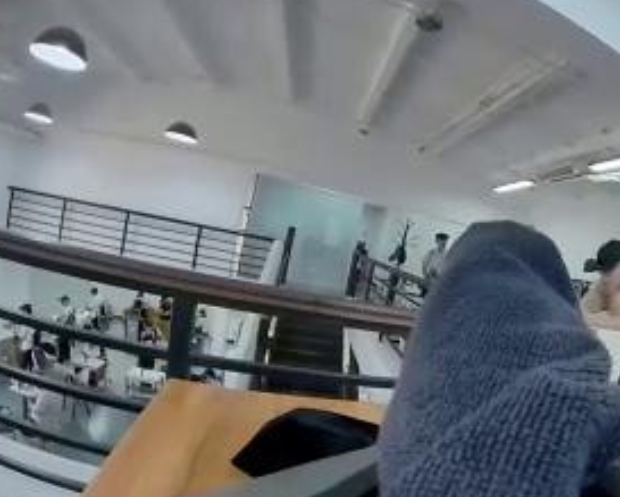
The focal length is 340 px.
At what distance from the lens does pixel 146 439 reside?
56.9cm

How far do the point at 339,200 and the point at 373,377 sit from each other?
5367 millimetres

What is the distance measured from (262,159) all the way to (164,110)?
1.82m

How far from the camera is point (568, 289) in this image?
0.08m

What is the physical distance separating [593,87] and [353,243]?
4538 mm

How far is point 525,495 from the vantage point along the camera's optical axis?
5.0 cm

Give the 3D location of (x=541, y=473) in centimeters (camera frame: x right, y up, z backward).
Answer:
(4.3, -4.7, -5.0)

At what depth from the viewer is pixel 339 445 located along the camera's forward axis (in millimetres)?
509

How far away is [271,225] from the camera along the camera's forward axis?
242.54 inches

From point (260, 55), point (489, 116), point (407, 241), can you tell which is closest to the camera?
point (489, 116)

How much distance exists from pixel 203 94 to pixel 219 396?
5.92 meters

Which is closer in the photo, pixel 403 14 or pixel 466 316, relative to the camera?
pixel 466 316

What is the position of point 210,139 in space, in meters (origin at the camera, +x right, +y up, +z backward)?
(-1.667, 1.746, -5.792)

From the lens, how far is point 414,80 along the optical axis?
13.669 feet

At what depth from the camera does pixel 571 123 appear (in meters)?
3.44

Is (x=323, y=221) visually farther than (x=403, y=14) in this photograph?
Yes

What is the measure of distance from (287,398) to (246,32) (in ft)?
15.22

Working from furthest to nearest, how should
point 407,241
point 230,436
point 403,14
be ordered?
1. point 407,241
2. point 403,14
3. point 230,436

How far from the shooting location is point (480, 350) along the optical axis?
7.3 centimetres

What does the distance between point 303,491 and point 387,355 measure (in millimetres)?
3397

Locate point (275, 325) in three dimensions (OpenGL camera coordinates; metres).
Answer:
(-0.548, -1.172, -5.406)

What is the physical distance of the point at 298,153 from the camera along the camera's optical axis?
5.92 meters

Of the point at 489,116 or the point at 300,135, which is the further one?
the point at 300,135
